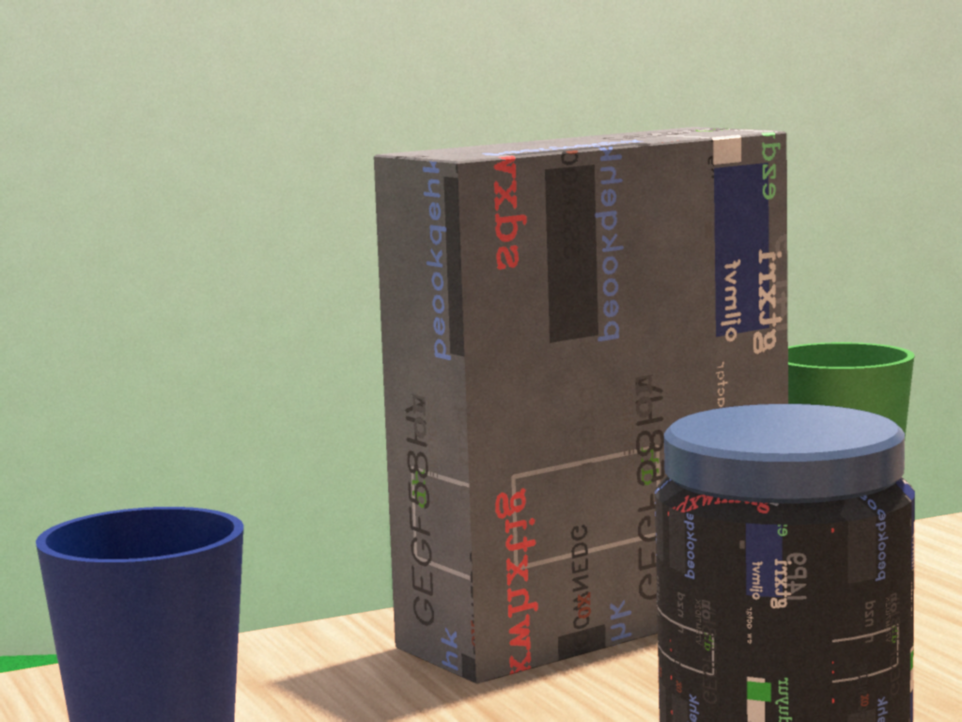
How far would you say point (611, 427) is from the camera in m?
0.778

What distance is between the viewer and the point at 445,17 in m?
3.315

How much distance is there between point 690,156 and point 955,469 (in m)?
2.789

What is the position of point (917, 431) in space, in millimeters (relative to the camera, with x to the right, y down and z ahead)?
(771, 124, 3442)

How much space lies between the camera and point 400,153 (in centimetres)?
76.4

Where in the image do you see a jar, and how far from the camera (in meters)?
(784, 567), 0.566 meters

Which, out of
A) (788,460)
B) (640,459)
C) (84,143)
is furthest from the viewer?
(84,143)

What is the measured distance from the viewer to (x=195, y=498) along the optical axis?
3.471 m

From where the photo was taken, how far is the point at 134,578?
592 mm

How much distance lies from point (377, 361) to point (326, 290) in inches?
6.06

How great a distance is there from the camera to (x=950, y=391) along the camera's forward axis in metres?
3.428

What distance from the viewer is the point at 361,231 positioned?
3382 mm

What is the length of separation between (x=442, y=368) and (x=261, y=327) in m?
2.695

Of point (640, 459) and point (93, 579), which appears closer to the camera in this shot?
point (93, 579)

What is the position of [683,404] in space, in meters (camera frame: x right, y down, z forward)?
(0.083, 0.018, 0.799)

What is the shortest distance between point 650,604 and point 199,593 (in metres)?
0.256

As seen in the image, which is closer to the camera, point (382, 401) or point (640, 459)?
point (640, 459)

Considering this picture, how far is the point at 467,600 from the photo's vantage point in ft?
2.468
